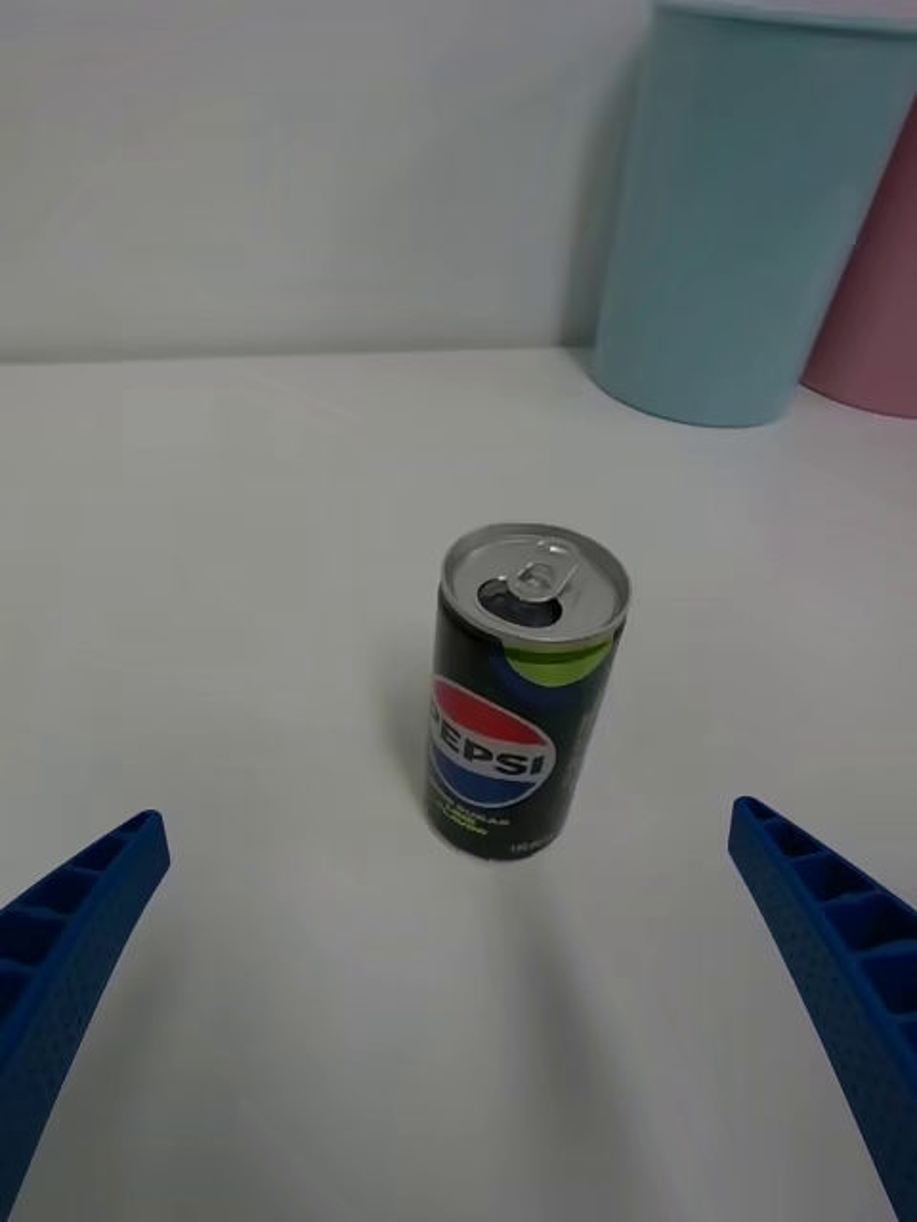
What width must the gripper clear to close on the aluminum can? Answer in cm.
4.8 centimetres.

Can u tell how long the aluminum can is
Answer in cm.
11.0 centimetres.

